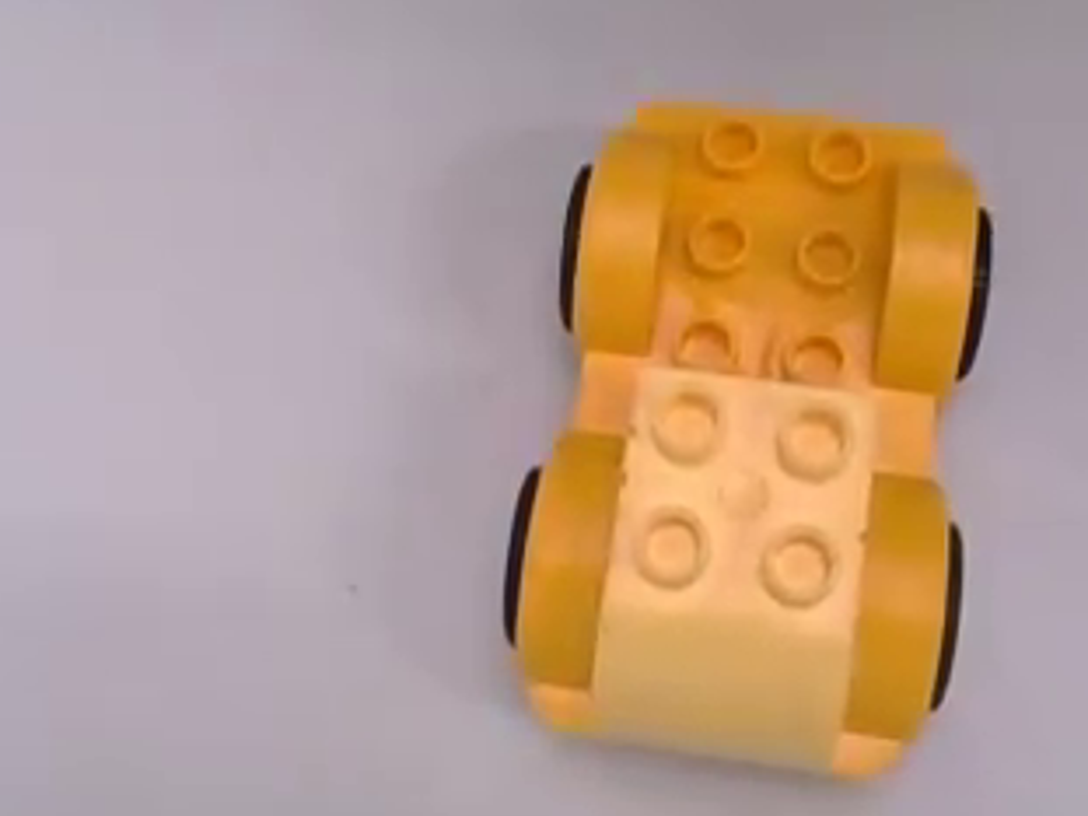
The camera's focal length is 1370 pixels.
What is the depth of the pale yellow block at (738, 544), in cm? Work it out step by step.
Physical size: about 4.7 cm
Edge pixels: (713, 749), (758, 384)
Apparent size = sqrt((758 - 713)^2 + (749 - 384)^2) = 368 px
Distance from the camera = focal length * physical size / apparent size = 1370 * 4.7 / 368 = 17.5 cm
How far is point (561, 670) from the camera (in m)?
0.181
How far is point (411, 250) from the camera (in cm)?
22.8
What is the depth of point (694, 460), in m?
0.174
